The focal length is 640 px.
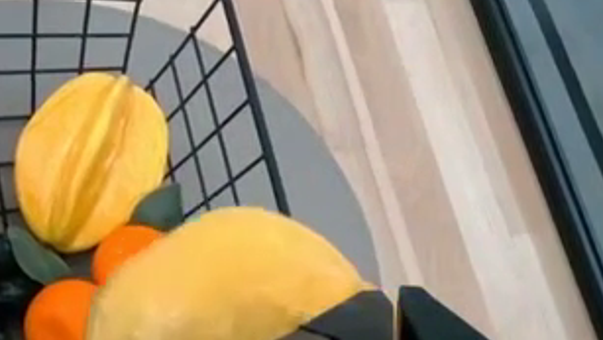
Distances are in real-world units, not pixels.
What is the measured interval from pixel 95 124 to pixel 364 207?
210mm

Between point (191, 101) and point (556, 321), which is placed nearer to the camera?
point (191, 101)

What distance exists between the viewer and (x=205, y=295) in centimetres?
10.2

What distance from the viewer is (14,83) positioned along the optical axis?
393 millimetres

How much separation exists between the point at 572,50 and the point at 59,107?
80.11 inches

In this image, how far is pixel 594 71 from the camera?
2075 mm

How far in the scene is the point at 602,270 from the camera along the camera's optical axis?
51.1 cm

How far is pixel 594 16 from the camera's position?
7.218ft

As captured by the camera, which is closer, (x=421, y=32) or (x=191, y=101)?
(x=191, y=101)

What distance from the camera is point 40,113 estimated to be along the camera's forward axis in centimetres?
33.2

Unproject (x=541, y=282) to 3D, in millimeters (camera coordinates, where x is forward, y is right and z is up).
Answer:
(505, 193, -90)

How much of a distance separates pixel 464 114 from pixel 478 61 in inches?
2.57

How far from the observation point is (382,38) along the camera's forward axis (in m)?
0.55

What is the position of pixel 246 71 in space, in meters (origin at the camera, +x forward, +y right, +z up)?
(0.304, -0.025, 0.045)

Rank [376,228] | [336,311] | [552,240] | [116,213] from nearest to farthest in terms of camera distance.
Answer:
[336,311] → [116,213] → [376,228] → [552,240]

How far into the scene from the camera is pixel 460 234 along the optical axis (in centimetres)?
49.2

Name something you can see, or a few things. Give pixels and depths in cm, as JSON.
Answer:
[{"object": "yellow pear", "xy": [207, 301], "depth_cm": 10.1}]

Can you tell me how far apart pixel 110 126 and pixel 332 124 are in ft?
0.65
